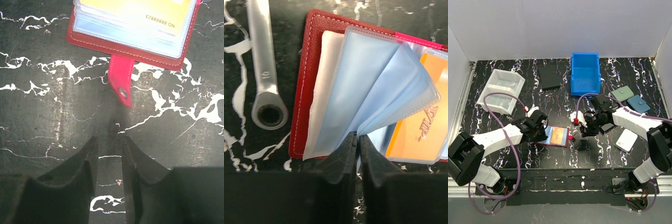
Prompt: Horizontally speaking, is the pale blue pocket leaves at x=373, y=84 right of the tool tip?
[a] Yes
[b] No
Response: [a] Yes

Prompt: How big is the sideways gap from the hand to the whitish card at x=323, y=79, and which way?
[a] left 0.02 meters
[b] right 0.02 meters
Response: [a] left 0.02 meters

Prompt: Relative to my gripper, is the orange credit card at x=443, y=117 on the left or the right?
[a] right
[b] left
Response: [a] right

Prompt: Compute the distance along the gripper's forward axis from the finger tips to the pale blue pocket leaves at x=373, y=84. No need to be exact.
Response: 0.02 meters.

Prompt: Approach-axis distance from fingertips to the whitish card at x=323, y=79, please. No need to be exact.
Response: 0.02 meters.

Prompt: What's the range from the camera to the orange credit card at x=443, y=117?
[a] 0.32 meters
[b] 0.17 meters
Response: [b] 0.17 meters

